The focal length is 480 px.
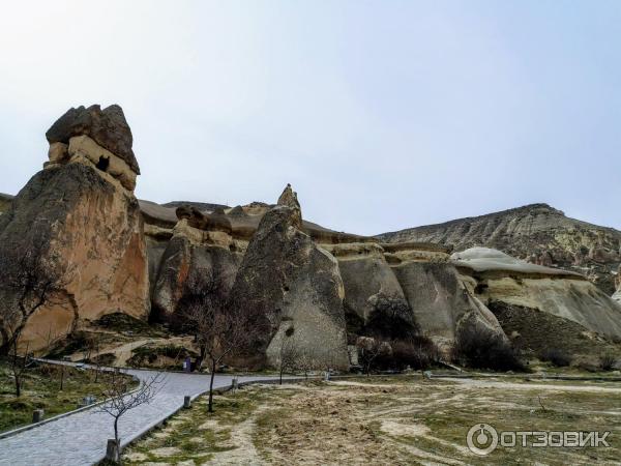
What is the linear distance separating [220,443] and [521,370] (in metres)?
29.7

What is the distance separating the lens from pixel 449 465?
6.96 metres

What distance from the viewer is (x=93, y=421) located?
9531 millimetres

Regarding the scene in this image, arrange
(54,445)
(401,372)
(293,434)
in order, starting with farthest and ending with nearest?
(401,372) > (293,434) > (54,445)

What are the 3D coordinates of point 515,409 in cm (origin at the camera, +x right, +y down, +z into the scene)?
(560, 481, 1320)

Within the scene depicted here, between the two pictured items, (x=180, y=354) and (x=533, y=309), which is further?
(x=533, y=309)

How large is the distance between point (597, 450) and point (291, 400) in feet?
28.5

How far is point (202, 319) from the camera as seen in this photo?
19.0m

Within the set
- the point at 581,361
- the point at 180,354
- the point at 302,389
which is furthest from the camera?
the point at 581,361

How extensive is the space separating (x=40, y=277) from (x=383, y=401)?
14794 millimetres

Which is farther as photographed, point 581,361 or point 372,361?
point 581,361

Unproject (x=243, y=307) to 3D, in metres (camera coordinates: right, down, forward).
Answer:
(-3.61, 4.00, 26.19)

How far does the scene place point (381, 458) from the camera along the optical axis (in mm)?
7402

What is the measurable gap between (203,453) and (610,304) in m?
52.7

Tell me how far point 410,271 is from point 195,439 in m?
33.8

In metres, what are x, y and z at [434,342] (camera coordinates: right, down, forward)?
(8.76, 7.73, 34.28)

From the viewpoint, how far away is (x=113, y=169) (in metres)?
30.4

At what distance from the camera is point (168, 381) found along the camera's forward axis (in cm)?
1775

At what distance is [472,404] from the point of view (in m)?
14.4

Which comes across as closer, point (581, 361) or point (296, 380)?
point (296, 380)

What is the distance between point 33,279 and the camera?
55.1 feet

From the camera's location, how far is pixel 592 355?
117ft

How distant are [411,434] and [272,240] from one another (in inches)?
810
